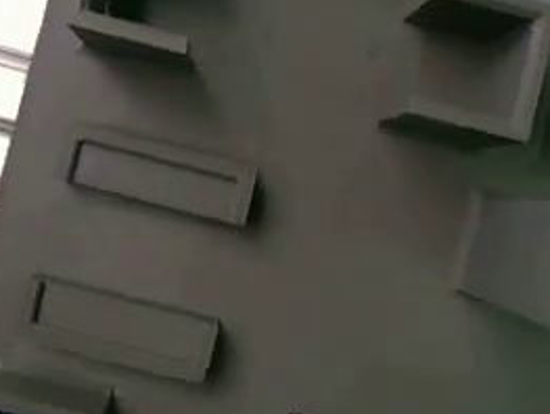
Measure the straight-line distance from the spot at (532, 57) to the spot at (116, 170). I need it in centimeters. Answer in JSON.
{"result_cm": 12.0}
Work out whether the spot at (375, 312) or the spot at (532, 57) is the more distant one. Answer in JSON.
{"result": "spot at (375, 312)"}
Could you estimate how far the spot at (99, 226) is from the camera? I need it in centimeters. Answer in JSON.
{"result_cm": 25.1}
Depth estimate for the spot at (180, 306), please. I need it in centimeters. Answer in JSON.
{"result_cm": 25.5}
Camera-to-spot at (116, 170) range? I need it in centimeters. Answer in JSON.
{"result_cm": 24.2}
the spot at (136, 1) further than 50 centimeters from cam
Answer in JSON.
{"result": false}
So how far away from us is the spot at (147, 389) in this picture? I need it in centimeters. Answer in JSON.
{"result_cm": 25.5}
